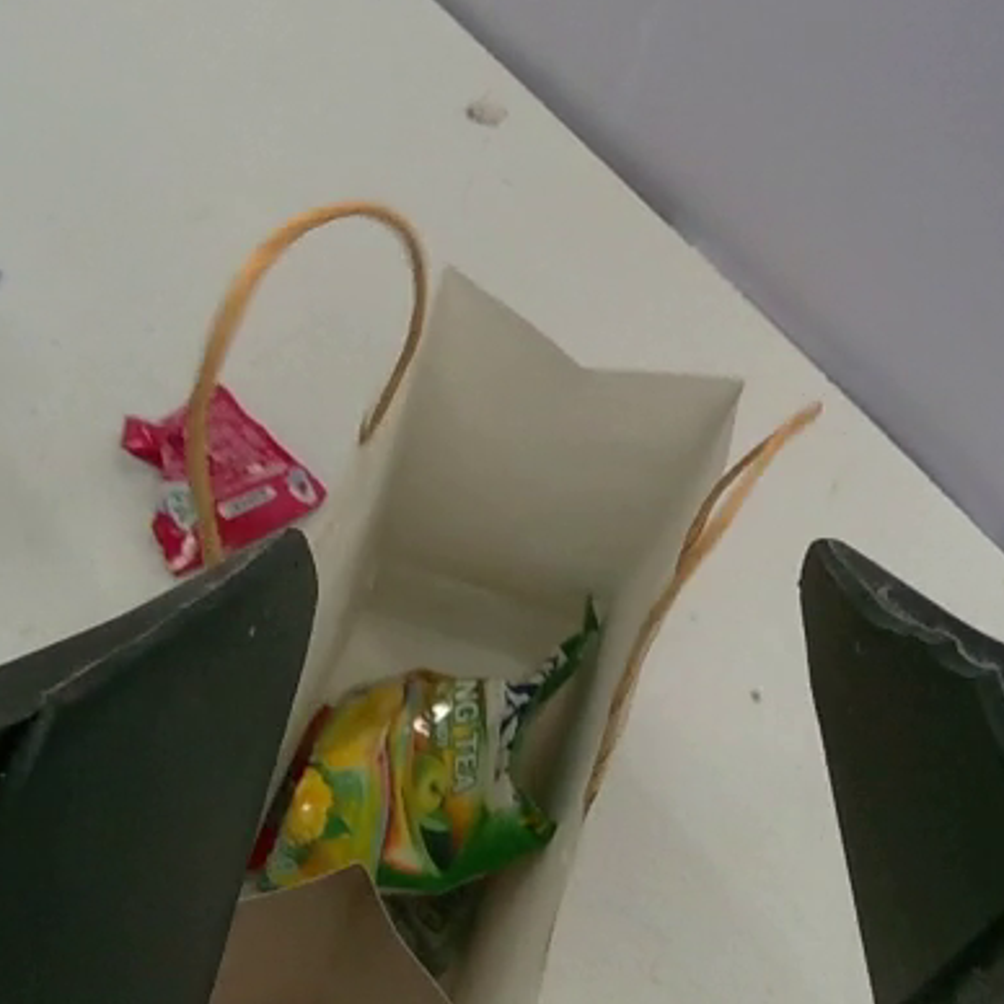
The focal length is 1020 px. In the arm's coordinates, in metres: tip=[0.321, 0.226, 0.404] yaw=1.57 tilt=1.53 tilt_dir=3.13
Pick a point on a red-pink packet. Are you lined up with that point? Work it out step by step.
Red-pink packet: pixel (262, 485)
Spot straight below the gripper: (347, 986)
Error right in the picture ≈ -0.082 m
Error up in the picture ≈ 0.235 m
Picture right, in the arm's axes = (cos(yaw), sin(yaw)) = (cos(1.57), sin(1.57)) = (0.001, 1.000)
Picture up, in the arm's axes = (-sin(yaw), cos(yaw)) = (-1.000, 0.001)
Move = error right * picture right + error up * picture up = -0.082 * (0.001, 1.000) + 0.235 * (-1.000, 0.001) = (-0.235, -0.082) m
Target = tip + move = (0.321, 0.226) + (-0.235, -0.082) = (0.086, 0.144) m
Length of the move = sqrt((-0.235)^2 + (-0.082)^2) = 0.249 m
Lined up (within 0.02 m)? 0.249 >= 0.02, so no
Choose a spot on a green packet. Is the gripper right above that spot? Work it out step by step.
Green packet: pixel (399, 785)
Spot straight below the gripper: (347, 986)
Error right in the picture ≈ 0.004 m
Error up in the picture ≈ 0.057 m
Picture right, in the arm's axes = (cos(yaw), sin(yaw)) = (cos(1.57), sin(1.57)) = (0.001, 1.000)
Picture up, in the arm's axes = (-sin(yaw), cos(yaw)) = (-1.000, 0.001)
Move = error right * picture right + error up * picture up = 0.004 * (0.001, 1.000) + 0.057 * (-1.000, 0.001) = (-0.057, 0.004) m
Target = tip + move = (0.321, 0.226) + (-0.057, 0.004) = (0.264, 0.230) m
Length of the move = sqrt((-0.057)^2 + 0.004^2) = 0.057 m
Lined up (within 0.02 m)? 0.057 >= 0.02, so no
